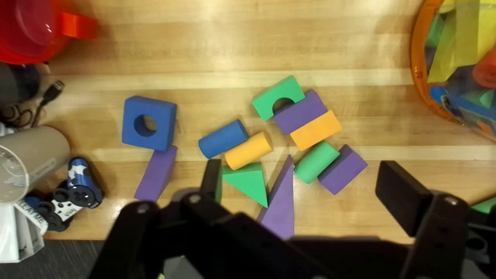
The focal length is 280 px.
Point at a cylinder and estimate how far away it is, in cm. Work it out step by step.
Pixel: (248, 150)
Endpoints: (227, 164), (269, 139)
Apparent size = sqrt((269 - 227)^2 + (164 - 139)^2) = 49 px
Physical size: about 7.9 cm
Distance from the camera = focal length * physical size / apparent size = 280 * 7.9 / 49 = 45.1 cm
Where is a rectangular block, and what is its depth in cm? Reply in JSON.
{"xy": [315, 130], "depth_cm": 44.6}
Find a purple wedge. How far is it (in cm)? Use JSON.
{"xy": [281, 205], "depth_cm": 50.0}
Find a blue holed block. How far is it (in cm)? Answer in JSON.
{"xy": [148, 122], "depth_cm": 49.0}
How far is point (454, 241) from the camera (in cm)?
8.5
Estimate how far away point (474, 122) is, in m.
0.369
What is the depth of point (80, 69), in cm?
47.7
